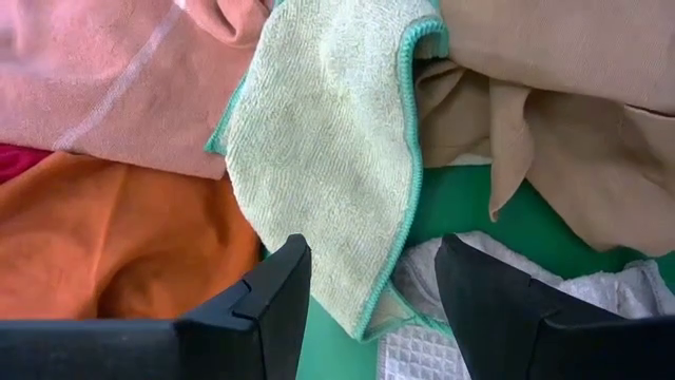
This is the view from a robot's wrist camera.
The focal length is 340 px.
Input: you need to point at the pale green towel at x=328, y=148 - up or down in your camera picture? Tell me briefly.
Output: Looks like up.
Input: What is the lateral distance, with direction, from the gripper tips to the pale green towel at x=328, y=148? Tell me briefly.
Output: Estimate: 18 mm left.
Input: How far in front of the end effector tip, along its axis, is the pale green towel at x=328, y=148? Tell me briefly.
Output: Something like 103 mm.
